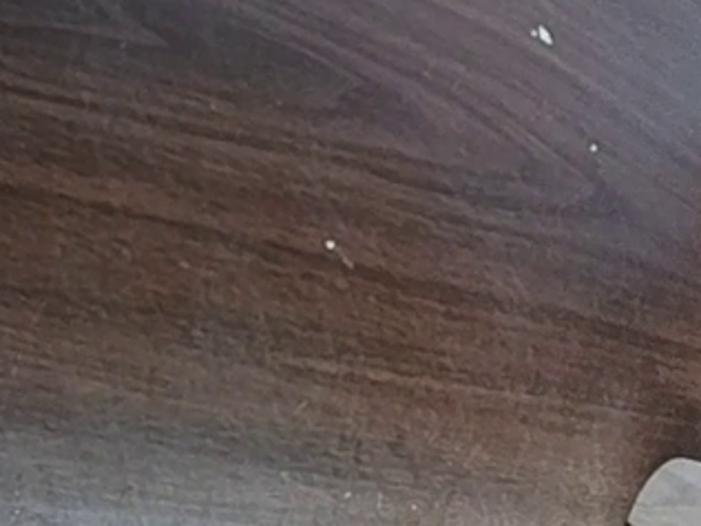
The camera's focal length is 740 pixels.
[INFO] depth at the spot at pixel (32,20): 0.204 m
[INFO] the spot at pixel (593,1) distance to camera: 0.329 m
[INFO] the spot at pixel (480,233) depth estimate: 0.292 m
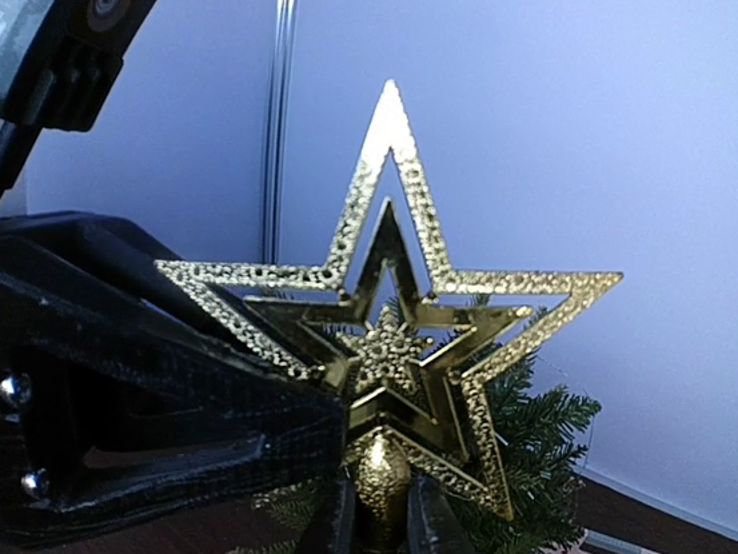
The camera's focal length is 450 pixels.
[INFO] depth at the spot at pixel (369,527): 0.084 m
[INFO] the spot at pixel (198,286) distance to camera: 0.092 m
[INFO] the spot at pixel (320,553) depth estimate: 0.066 m
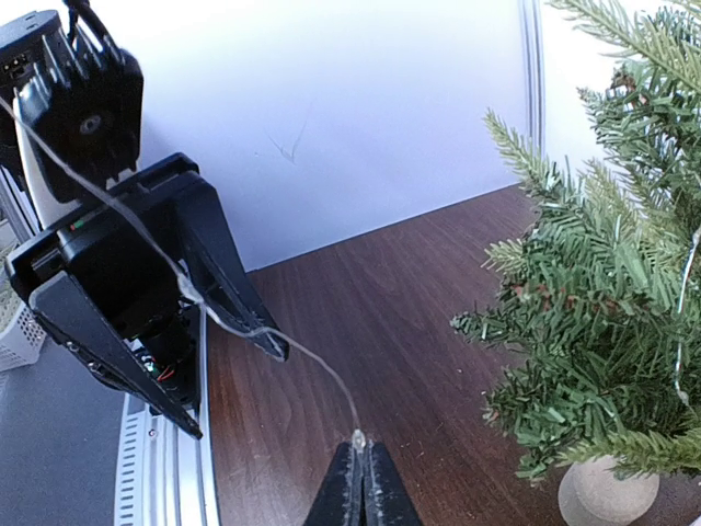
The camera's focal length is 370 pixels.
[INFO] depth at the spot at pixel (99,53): 0.066 m
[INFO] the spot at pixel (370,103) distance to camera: 0.589 m
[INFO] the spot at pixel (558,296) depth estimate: 0.120 m
